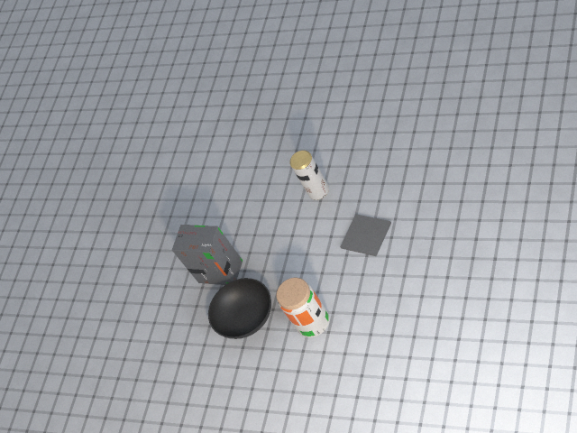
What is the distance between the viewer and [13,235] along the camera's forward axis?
3045mm

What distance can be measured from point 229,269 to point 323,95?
0.540 metres

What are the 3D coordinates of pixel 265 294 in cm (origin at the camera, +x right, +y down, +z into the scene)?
(-5.1, 17.4, 263.7)

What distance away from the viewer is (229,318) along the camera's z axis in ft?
8.728

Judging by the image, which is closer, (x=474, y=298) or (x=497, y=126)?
(x=474, y=298)

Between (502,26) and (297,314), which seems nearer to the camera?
(297,314)

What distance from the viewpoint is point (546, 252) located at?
2477 millimetres

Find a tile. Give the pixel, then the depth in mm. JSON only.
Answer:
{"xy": [365, 234], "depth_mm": 2653}

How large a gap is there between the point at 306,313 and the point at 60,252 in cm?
78.1

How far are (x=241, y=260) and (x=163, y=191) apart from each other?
13.24 inches

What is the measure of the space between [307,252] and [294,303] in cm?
25.7

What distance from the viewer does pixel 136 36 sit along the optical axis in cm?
330.1

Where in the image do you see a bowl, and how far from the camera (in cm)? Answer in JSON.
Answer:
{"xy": [240, 308], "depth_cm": 266.6}

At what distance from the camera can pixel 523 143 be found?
2648 millimetres

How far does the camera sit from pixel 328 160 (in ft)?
9.245

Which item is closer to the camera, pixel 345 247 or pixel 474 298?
pixel 474 298

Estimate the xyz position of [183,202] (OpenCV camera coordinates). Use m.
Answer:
(-0.259, -0.034, 2.905)

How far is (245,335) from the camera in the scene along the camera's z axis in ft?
8.437

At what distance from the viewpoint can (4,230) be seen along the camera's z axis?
10.059 feet
